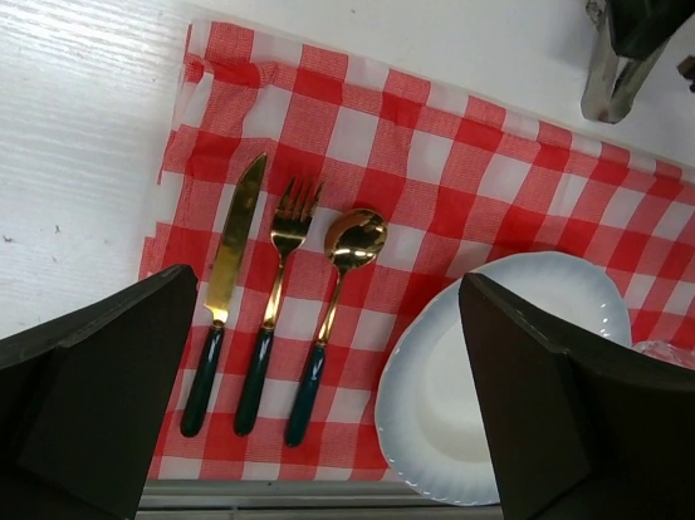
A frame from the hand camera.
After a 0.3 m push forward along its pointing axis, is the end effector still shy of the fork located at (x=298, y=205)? nope
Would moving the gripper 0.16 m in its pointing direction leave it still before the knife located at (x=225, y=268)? nope
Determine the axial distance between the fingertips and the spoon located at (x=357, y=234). 0.106 m
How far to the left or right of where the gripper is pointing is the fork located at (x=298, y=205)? 0.023 m to the left
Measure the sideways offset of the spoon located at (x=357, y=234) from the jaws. 0.013 m to the right
